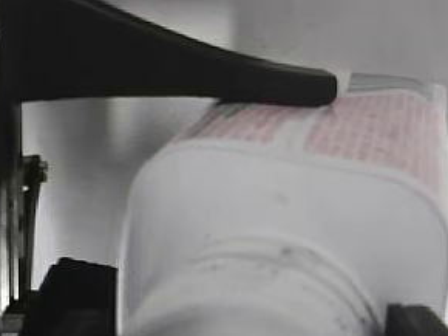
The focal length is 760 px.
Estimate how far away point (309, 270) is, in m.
0.11
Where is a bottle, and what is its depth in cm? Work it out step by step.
Position in the image: (281, 225)
Opposite edges: (120, 281), (386, 311)
Span in the image = √((386 − 120)² + (311 − 281)²) = 268 px
Physical span ≈ 4.5 cm
Distance = focal length × physical span / span in the image = 760 × 4.5 / 268 = 12.8 cm
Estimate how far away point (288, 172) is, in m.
0.12
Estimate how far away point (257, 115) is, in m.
0.15
